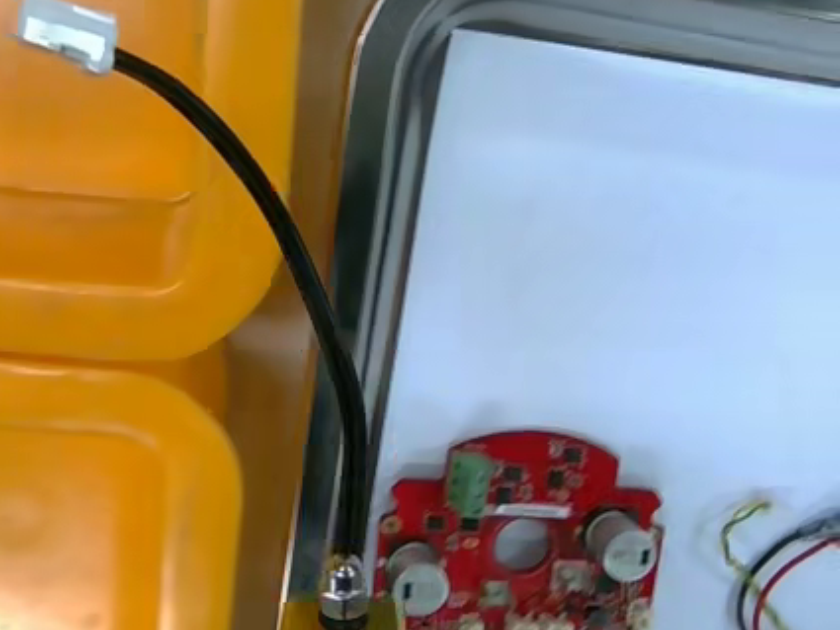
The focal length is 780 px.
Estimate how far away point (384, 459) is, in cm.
23.3
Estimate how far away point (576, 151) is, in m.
0.209
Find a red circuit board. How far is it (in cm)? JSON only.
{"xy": [548, 623], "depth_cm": 24.0}
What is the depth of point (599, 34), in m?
0.196
